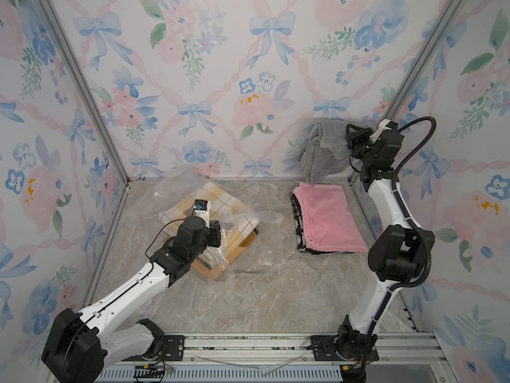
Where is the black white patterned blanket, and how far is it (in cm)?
(296, 206), 108.5 cm
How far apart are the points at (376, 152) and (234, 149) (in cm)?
61.2
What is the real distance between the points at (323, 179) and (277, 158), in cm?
24.0
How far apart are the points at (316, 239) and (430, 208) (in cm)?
37.6
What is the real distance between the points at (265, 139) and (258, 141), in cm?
3.7
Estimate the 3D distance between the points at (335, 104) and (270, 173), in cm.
43.2
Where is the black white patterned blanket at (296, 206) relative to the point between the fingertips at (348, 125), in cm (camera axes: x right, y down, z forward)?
-11.4, 28.9, 23.9
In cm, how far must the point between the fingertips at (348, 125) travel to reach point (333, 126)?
5.9
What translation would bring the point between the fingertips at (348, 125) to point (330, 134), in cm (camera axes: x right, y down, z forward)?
-6.8, 3.6, -0.9
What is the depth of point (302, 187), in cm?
110.4
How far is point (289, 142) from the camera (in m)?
1.11
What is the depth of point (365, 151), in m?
0.76
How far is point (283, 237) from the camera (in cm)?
102.2
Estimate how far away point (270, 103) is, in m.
0.96
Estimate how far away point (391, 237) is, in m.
0.52
